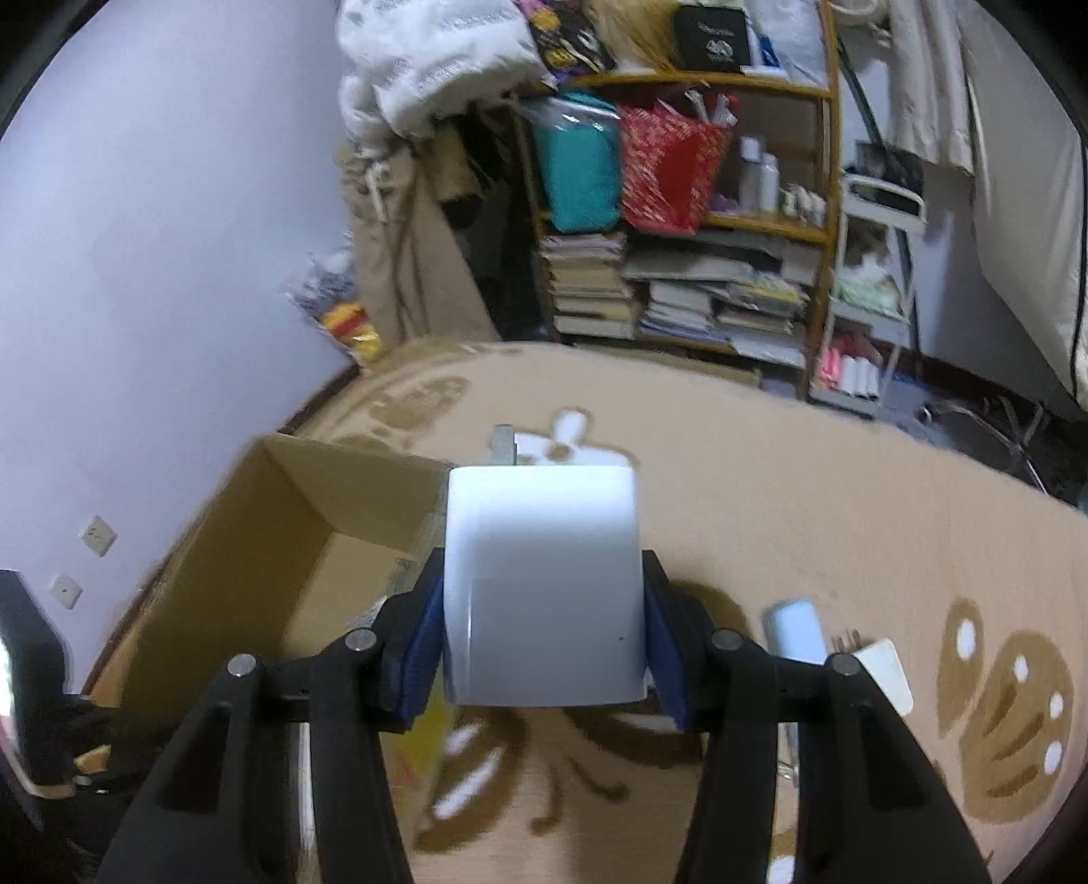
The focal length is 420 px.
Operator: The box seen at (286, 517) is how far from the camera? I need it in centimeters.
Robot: 23.3 cm
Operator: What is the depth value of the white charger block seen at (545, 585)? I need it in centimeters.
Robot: 9.7 cm
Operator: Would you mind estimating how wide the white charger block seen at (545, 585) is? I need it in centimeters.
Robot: 4.9 cm
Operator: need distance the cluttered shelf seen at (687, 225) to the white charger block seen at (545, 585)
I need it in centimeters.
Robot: 80.9 cm
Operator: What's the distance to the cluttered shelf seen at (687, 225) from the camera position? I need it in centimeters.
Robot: 69.2 cm
